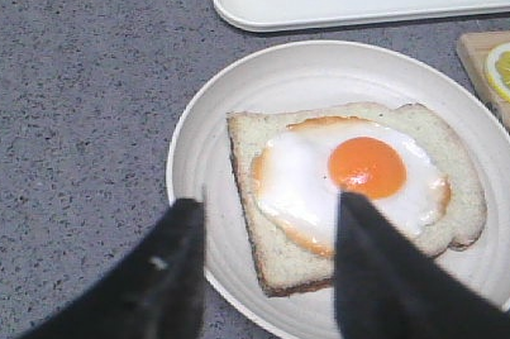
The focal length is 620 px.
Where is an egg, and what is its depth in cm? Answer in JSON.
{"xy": [320, 157], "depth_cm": 33.6}
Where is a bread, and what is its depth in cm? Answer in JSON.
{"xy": [286, 267], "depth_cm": 30.2}
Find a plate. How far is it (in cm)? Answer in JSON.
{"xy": [306, 73], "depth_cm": 39.7}
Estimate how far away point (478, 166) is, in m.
0.361
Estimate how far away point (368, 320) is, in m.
0.094
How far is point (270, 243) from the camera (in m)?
0.310
